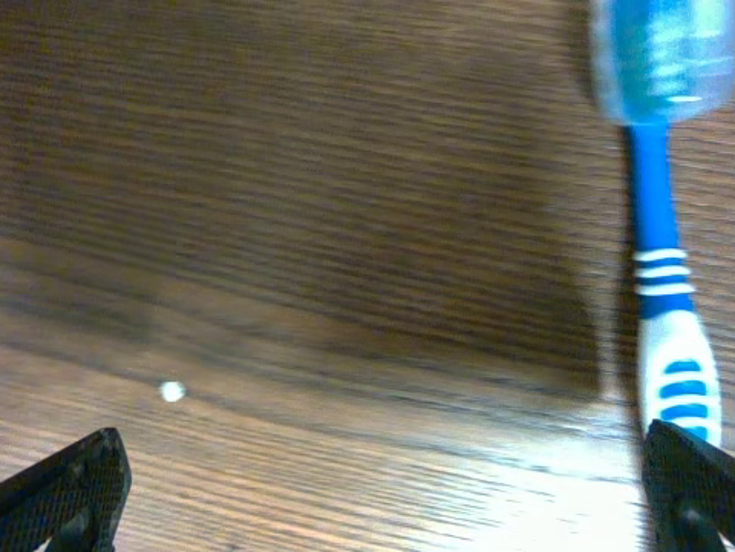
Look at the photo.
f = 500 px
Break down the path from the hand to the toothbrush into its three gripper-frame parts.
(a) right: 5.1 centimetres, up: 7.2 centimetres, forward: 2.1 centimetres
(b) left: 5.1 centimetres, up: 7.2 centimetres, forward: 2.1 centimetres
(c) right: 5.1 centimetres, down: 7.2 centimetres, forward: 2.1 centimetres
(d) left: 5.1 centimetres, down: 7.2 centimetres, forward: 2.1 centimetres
a
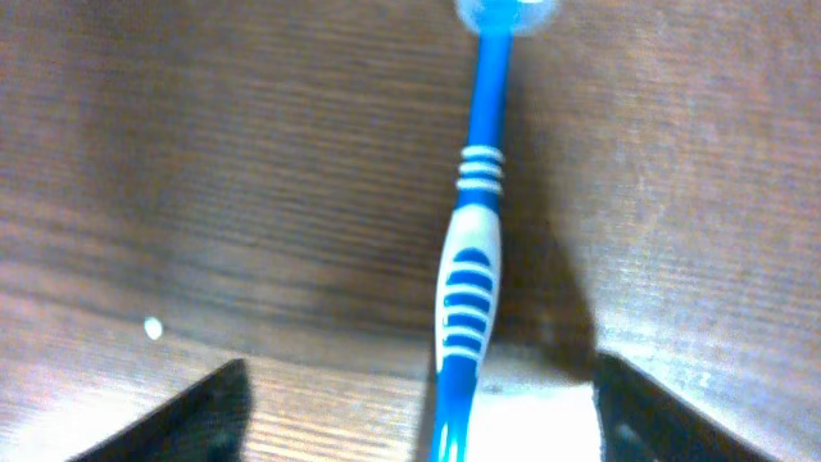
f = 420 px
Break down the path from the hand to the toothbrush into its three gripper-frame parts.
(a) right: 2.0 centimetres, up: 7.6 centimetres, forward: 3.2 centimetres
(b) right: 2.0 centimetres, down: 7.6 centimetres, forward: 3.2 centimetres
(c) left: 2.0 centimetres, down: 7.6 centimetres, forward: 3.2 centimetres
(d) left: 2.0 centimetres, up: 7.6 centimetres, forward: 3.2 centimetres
a
